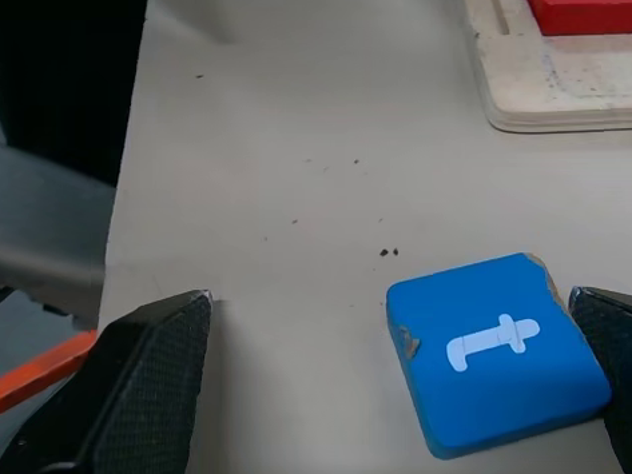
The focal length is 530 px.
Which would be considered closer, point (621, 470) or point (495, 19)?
point (621, 470)

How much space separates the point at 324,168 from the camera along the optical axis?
12.3 cm

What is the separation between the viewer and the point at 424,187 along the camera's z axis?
0.386 ft

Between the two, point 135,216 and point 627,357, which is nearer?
point 627,357

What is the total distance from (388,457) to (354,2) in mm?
130

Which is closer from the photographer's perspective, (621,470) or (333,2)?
(621,470)

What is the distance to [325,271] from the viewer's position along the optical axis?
0.107 metres

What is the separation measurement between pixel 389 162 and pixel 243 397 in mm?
62

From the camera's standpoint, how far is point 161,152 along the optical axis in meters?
0.129

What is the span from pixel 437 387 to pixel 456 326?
1.2 cm

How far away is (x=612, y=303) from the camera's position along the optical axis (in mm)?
87

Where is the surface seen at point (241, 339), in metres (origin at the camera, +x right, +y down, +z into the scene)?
(-0.014, 0.020, 0.100)

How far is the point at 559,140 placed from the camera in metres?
0.122

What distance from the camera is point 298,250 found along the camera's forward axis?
110mm

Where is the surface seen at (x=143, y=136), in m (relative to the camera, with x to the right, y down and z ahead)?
(-0.043, -0.025, 0.133)

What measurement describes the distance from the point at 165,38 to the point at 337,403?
119 mm

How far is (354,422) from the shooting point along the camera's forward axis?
0.089 meters

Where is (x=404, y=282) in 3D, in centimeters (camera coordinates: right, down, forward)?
(1.6, 0.8, 9.6)

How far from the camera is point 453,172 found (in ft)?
0.391

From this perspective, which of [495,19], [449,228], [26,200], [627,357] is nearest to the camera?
[627,357]

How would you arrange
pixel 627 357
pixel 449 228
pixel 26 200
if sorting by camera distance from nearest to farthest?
pixel 627 357 < pixel 449 228 < pixel 26 200

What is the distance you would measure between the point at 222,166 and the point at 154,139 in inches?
0.82

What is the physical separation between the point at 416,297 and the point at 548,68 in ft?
0.247
